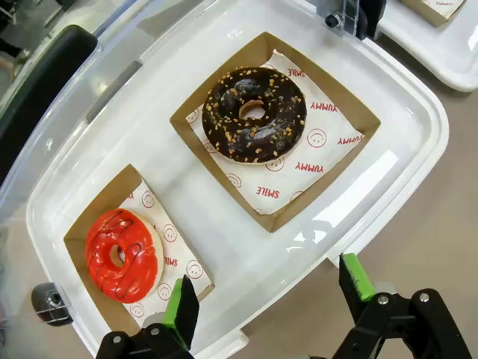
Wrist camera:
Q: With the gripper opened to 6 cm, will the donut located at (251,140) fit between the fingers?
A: no
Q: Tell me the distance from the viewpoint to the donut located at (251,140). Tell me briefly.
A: Close to 21.7 cm.
